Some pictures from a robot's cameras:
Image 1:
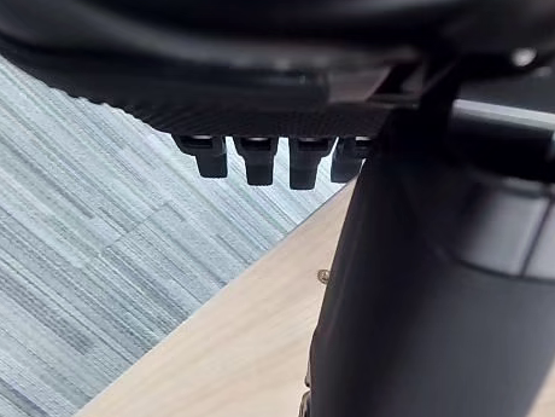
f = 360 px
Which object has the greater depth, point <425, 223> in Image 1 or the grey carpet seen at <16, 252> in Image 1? grey carpet seen at <16, 252> in Image 1
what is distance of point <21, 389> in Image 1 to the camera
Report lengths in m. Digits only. 0.584
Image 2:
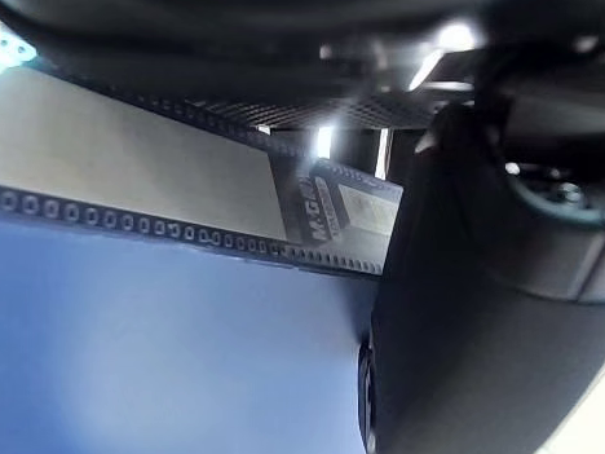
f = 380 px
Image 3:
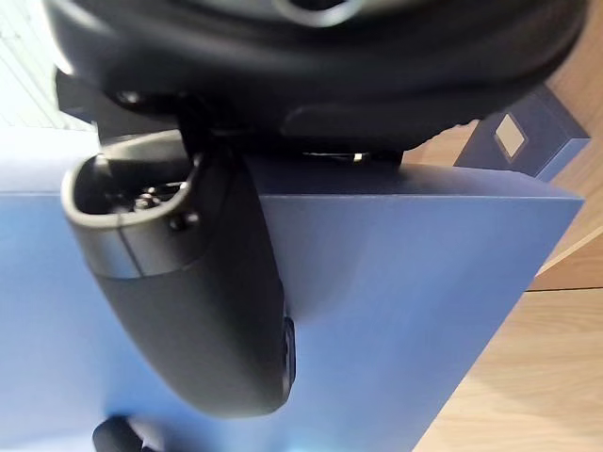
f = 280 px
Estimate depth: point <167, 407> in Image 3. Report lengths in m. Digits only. 0.166
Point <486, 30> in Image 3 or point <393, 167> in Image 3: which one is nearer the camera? point <486, 30> in Image 3
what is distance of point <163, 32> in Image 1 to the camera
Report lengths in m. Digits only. 0.045
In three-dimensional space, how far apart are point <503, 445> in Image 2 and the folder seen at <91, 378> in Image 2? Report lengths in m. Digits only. 0.075
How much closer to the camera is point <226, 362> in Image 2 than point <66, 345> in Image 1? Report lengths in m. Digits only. 0.570
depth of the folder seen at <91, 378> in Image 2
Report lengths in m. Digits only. 0.078
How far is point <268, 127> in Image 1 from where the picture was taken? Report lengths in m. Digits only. 0.076
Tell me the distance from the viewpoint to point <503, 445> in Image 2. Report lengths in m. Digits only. 0.060
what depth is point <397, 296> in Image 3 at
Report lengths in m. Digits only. 0.104
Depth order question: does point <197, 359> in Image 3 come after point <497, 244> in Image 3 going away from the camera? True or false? false
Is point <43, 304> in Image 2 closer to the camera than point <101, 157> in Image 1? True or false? true
